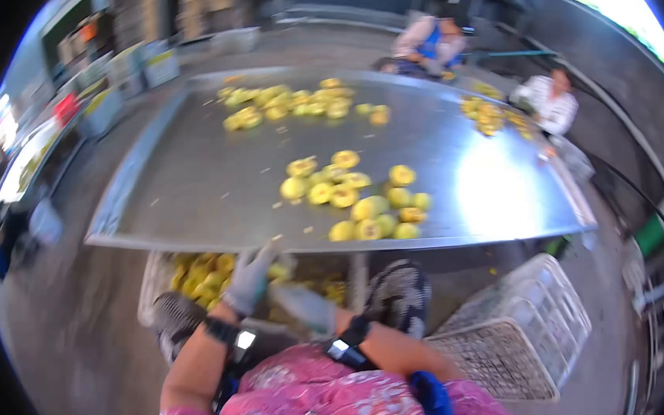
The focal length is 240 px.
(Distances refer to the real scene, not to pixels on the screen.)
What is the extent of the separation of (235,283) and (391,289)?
11.63 inches

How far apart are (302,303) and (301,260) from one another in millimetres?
573

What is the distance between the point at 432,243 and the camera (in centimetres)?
59.7

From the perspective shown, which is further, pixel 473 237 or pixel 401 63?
pixel 401 63

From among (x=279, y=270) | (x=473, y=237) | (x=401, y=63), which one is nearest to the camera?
(x=279, y=270)

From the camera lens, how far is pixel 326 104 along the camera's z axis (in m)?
0.92

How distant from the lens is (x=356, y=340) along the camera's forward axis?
339 millimetres

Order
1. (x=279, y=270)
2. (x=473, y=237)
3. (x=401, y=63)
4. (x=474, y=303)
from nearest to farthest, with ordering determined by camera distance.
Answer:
(x=279, y=270), (x=473, y=237), (x=474, y=303), (x=401, y=63)

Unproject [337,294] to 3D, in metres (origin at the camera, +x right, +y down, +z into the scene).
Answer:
(0.019, 0.332, 0.876)

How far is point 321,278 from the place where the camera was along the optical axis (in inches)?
35.22

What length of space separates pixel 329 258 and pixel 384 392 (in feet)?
2.25

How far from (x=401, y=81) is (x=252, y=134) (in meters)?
1.23

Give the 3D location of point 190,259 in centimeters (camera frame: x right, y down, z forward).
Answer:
(-51.3, 18.0, 74.1)

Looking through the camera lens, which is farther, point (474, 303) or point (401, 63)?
point (401, 63)

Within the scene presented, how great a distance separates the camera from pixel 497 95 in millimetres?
1397

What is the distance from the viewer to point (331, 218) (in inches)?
24.67

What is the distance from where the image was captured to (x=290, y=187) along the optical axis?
65.9cm

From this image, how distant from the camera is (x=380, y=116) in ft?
3.10

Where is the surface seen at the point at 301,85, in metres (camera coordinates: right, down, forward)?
(-0.170, -0.645, 1.149)

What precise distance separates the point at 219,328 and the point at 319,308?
0.17 meters

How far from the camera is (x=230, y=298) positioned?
0.35 m

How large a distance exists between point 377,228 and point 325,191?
164mm
